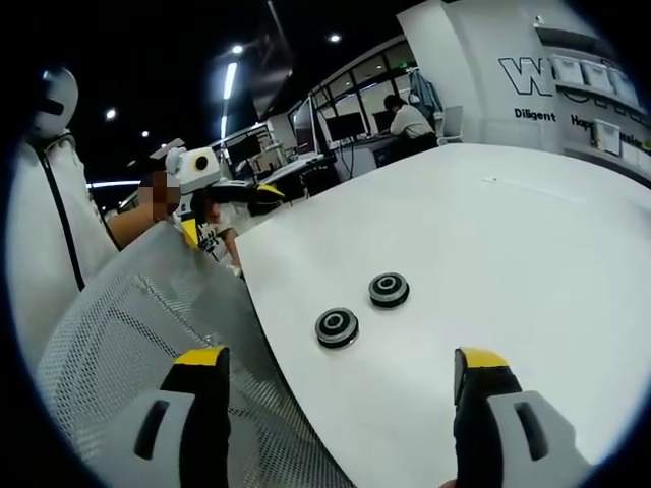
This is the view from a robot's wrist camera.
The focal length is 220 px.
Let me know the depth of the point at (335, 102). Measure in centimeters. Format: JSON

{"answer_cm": 416.6}

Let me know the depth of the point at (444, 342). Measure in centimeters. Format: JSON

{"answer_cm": 16.2}

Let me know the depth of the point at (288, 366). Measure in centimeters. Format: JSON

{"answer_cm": 19.1}

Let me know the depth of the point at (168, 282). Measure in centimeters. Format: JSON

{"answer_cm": 20.3}

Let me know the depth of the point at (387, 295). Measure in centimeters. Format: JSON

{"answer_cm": 21.4}

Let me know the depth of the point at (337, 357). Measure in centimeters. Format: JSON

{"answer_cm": 18.7}

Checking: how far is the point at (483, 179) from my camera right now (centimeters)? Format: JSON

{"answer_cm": 43.2}

